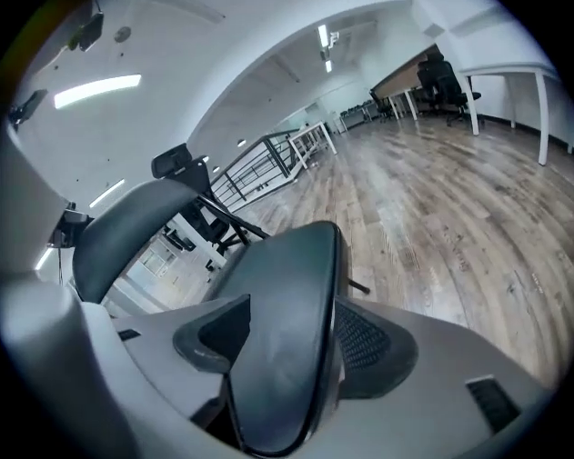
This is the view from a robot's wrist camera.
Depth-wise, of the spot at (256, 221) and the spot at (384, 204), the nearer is the spot at (384, 204).
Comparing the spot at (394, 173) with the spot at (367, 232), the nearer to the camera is the spot at (367, 232).
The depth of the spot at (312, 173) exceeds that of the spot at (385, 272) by 184.3 cm.
